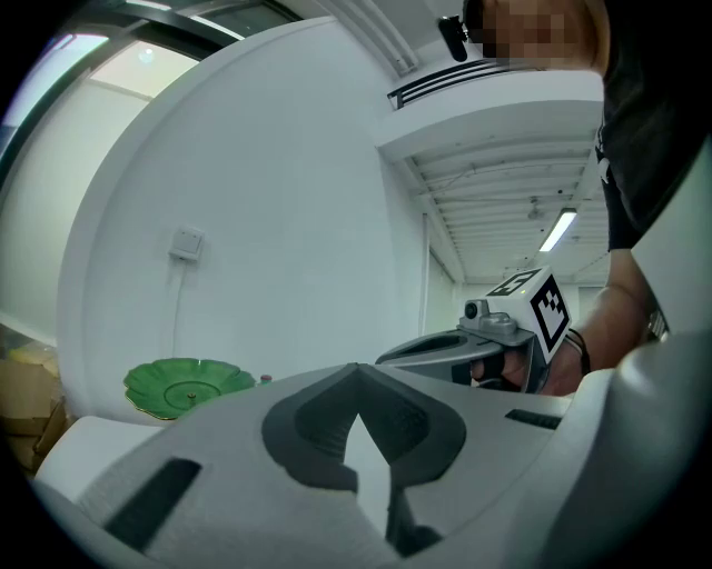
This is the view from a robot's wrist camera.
<question>quick q: the spot at x=376, y=296 farther from cam than the spot at x=436, y=180? Return a boolean.</question>
<answer>false</answer>
<question>Check which of the spot at x=303, y=332 and the spot at x=477, y=269 is farther from the camera.</question>
<answer>spot at x=477, y=269</answer>
<question>Find the depth of the spot at x=403, y=402. Answer in centimetres. Leave out the unit.</question>
<answer>6.2</answer>
<question>What's the depth of the spot at x=288, y=360 in this frame? Answer in centimetres. Leave out the unit.</question>
<answer>61.0</answer>
<question>Estimate the distance between the camera and the spot at x=463, y=368. Answer in centimetres. Leave out the unit.</question>
<answer>10.8</answer>
